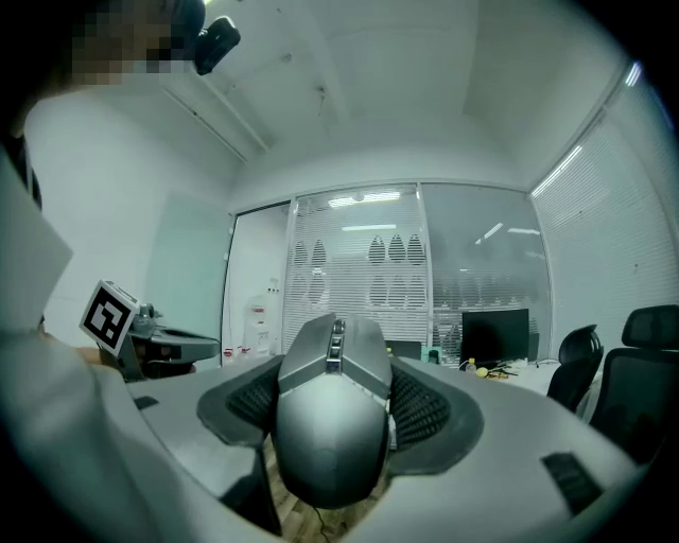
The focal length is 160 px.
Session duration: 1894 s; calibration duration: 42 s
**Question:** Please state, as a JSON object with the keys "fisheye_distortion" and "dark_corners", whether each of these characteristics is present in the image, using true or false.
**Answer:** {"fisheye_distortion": true, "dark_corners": true}

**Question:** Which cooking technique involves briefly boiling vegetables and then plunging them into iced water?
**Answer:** Blanching

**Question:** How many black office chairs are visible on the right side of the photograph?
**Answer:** Two chairs

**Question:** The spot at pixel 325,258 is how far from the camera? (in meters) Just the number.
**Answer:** 1.42

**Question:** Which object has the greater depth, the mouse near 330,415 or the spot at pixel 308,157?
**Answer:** spot at pixel 308,157

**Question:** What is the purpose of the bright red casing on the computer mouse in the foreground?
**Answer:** The computer mouse in the foreground does not have a bright red casing; it is grey.

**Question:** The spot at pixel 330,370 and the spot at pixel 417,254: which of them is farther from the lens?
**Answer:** spot at pixel 417,254

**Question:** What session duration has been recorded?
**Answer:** The recorded session duration is 1894 s.

